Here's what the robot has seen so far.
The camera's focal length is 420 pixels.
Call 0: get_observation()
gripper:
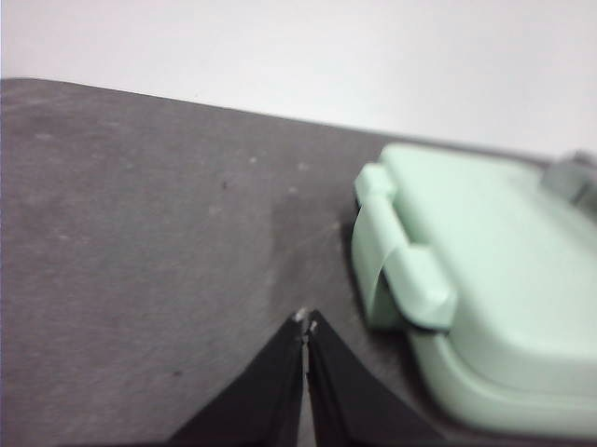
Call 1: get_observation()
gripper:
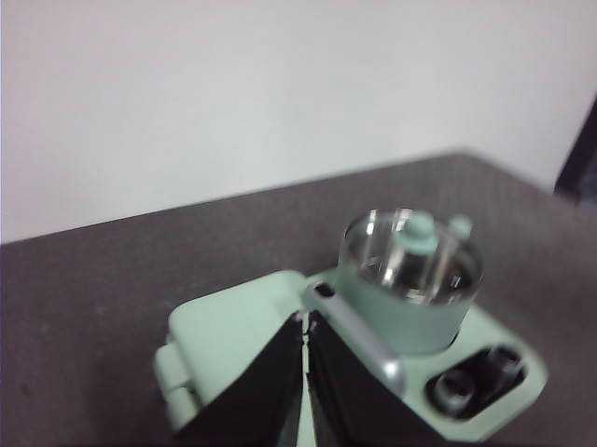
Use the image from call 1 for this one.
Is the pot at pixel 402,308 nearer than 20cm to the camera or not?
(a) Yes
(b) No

b

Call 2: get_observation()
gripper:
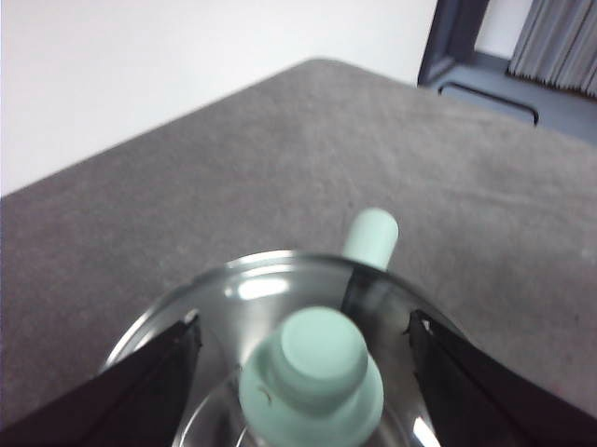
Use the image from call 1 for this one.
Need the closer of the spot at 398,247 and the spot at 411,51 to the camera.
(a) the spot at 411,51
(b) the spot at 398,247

b

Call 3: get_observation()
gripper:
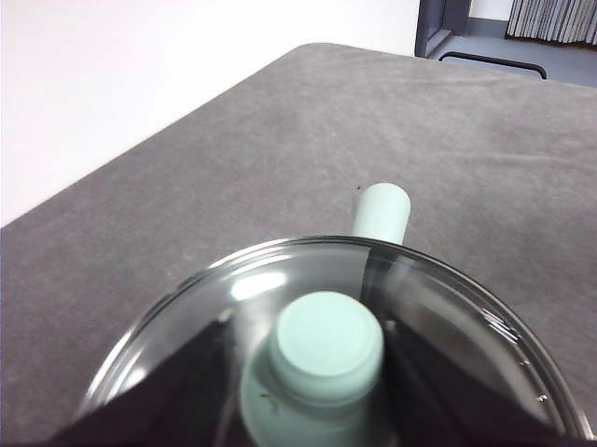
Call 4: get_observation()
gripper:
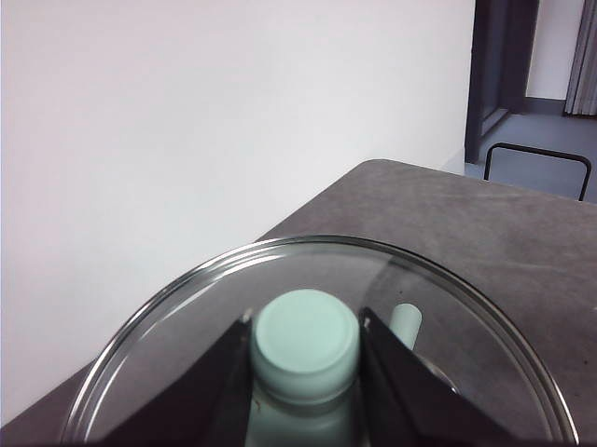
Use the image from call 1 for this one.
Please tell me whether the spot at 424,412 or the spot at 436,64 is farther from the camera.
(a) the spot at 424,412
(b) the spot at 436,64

b

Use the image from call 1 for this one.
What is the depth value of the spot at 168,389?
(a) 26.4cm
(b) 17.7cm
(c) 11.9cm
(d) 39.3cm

d

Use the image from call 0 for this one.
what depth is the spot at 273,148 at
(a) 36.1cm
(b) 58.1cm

b

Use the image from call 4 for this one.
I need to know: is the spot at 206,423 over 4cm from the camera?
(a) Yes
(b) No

a

